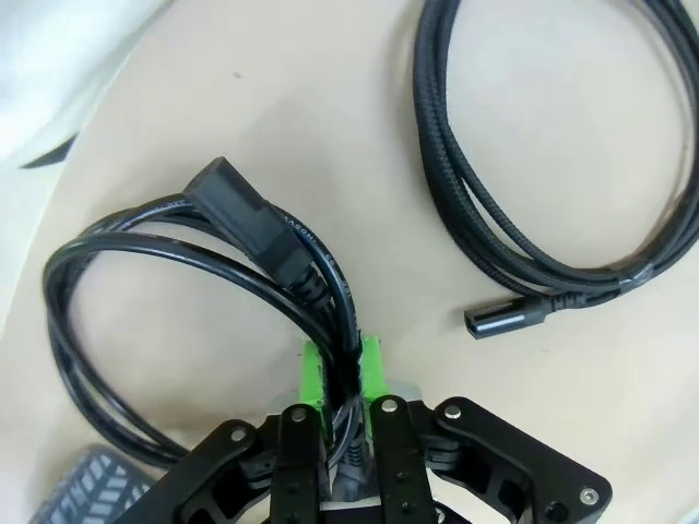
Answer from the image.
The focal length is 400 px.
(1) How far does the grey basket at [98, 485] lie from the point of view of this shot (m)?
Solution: approximately 0.170 meters
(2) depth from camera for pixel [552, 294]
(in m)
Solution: approximately 0.157 meters
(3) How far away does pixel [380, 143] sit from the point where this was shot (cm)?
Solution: approximately 14.2 centimeters
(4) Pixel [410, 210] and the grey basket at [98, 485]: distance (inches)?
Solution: approximately 8.9 inches
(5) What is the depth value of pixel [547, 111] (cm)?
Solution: approximately 13.7 centimeters
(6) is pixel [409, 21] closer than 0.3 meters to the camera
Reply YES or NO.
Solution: YES
